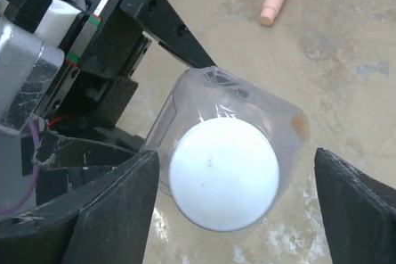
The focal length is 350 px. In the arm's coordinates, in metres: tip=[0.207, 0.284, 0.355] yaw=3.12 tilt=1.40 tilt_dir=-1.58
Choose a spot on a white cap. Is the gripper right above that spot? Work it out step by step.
White cap: at (222, 173)
Going straight down, the gripper lands at: (235, 157)
Gap right in the picture ≈ -0.002 m
Gap up in the picture ≈ -0.018 m
Picture right, in the arm's axes = (cos(yaw), sin(yaw)) = (cos(3.12), sin(3.12)) = (-1.000, 0.022)
Picture up, in the arm's axes = (-sin(yaw), cos(yaw)) = (-0.022, -1.000)
Move = gap right × picture right + gap up × picture up = -0.002 × (-1.000, 0.022) + (-0.018) × (-0.022, -1.000) = (0.002, 0.018) m
Goal = tip + move = (0.207, 0.284) + (0.002, 0.018) = (0.209, 0.302) m
Distance to move = √(0.002² + 0.018²) = 0.018 m
Lined up (within 0.02 m)? 0.018 < 0.02, so yes
